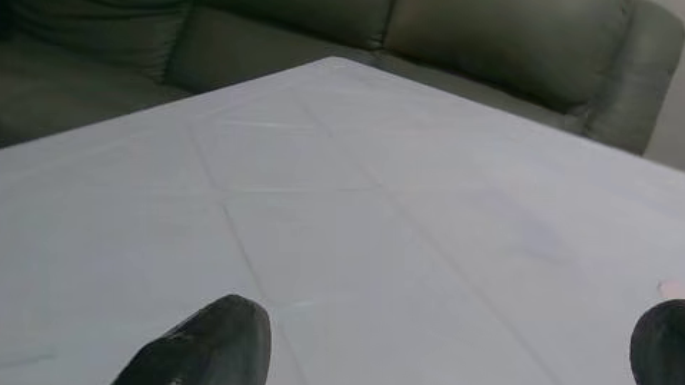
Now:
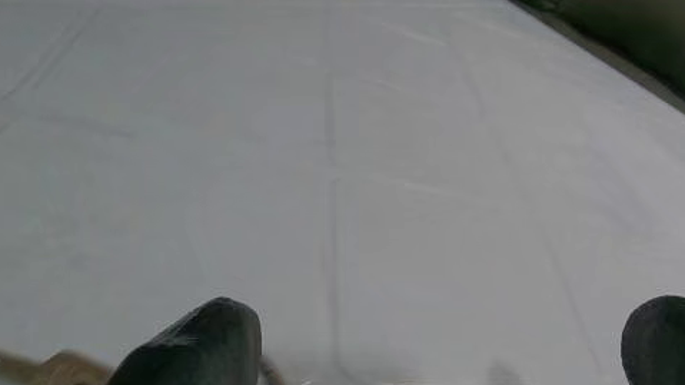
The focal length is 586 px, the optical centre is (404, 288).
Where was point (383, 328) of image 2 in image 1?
out of view
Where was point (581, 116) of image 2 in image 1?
[458, 157]
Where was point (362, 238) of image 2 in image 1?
[327, 375]
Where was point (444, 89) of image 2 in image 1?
[330, 173]
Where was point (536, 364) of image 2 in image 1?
out of view
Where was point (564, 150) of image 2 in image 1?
[460, 199]
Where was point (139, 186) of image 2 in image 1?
out of view
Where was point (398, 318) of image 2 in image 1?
out of view
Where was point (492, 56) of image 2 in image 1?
[357, 121]
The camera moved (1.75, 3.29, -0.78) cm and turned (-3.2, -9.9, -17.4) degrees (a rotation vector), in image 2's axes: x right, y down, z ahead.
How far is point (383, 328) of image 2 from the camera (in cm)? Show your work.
In image 1: out of view, so can't triangulate
Estimated depth ~ 18.2 cm
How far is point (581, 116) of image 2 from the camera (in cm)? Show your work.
In image 1: (458, 157)
Lens distortion: small
Corrected for the turn = (458, 157) rotated by (3.2, 9.9, 17.4) degrees = (607, 156)
Disparity in y = 156 - 116 = 40 px
Pixels from centre = 156 - 288 = -132 px
Depth = (focal length * move down - pixels from centre * move ahead) / disparity = (586 * 3.29 - (-132) * (-0.78)) / 40 = (1927.94 - 102.96) / 40 = 1824.98 / 40 = 45.6 cm
